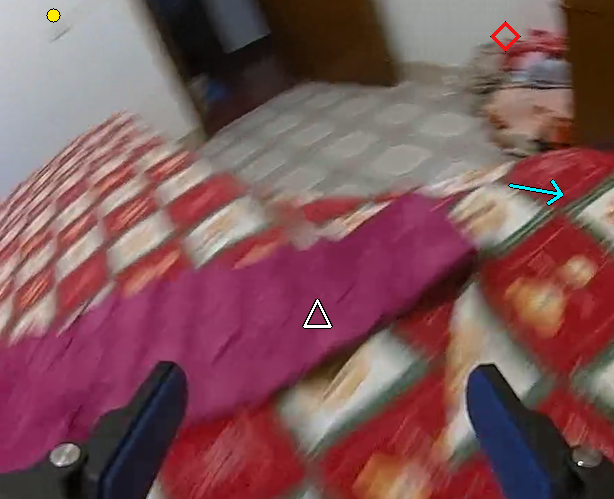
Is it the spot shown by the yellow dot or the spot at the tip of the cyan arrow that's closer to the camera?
The spot at the tip of the cyan arrow
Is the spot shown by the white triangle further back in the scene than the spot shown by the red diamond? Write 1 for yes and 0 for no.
0
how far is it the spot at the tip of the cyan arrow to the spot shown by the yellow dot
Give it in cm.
212.2 centimeters
